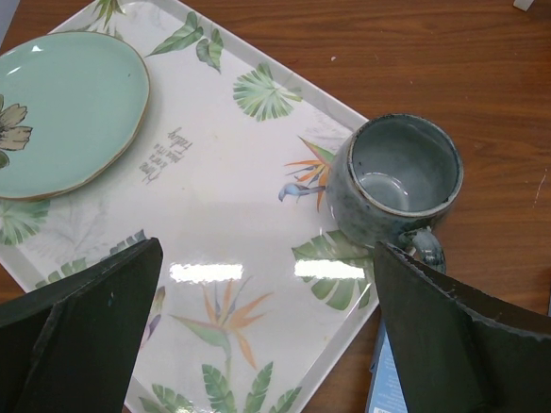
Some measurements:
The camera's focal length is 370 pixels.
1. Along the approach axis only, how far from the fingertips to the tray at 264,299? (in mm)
Still 53 mm.
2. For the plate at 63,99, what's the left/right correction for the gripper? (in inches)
Should be 8.7 in left.
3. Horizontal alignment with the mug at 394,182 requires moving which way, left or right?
The answer is right.
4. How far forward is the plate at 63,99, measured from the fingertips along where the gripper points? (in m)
About 0.242 m.
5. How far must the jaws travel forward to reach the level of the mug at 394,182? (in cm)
That'd be 14.2 cm.
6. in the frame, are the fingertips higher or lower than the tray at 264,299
In the frame, the fingertips appear higher than the tray at 264,299.
